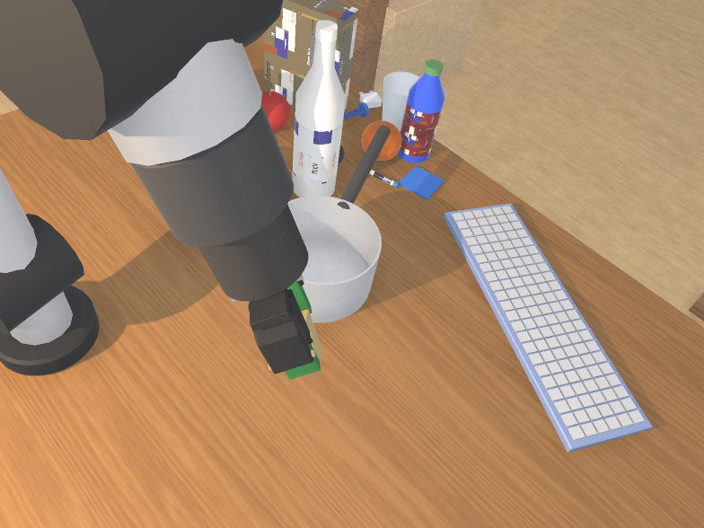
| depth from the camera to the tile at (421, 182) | 107.2cm |
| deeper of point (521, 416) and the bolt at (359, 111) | the bolt at (359, 111) |
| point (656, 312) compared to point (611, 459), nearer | point (611, 459) |
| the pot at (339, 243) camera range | 95.7cm |
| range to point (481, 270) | 94.1cm |
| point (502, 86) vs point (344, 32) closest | point (344, 32) |
